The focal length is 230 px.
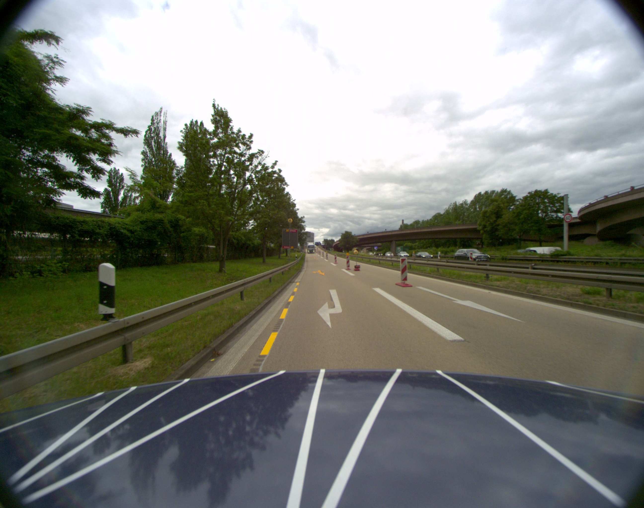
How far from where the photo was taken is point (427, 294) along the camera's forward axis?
339 inches

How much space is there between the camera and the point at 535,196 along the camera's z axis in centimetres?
4126

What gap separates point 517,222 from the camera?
4881 cm

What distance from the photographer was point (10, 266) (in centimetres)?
662

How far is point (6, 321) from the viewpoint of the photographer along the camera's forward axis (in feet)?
14.8

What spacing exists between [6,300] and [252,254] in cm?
3167

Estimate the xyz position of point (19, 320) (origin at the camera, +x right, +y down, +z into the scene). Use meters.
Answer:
(-5.96, 1.25, 4.44)

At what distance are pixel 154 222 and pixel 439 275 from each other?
1704cm

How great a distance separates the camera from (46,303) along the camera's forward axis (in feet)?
17.9

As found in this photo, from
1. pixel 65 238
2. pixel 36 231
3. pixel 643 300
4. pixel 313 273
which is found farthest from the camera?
pixel 313 273

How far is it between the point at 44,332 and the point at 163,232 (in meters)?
11.3

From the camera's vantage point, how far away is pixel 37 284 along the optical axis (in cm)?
754

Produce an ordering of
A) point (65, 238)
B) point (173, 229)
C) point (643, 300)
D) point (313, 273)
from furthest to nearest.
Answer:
point (313, 273)
point (173, 229)
point (65, 238)
point (643, 300)

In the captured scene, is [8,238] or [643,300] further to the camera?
[8,238]

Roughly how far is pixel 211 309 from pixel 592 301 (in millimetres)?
9320

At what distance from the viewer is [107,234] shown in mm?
11401

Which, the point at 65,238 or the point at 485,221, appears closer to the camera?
the point at 65,238

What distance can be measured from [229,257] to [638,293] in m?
29.2

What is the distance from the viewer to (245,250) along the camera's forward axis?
109ft

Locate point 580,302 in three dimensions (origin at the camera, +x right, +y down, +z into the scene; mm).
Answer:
(6754, 1204, 5943)

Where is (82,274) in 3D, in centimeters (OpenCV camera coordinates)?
(-1090, 80, 1026)

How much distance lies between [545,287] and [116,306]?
518 inches

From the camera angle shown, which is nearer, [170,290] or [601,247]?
[170,290]
